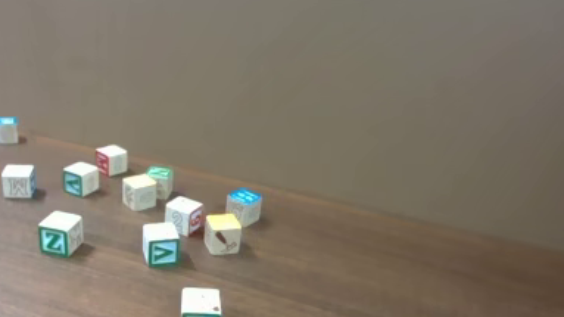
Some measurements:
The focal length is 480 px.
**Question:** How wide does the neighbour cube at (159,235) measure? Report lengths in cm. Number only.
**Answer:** 3.4

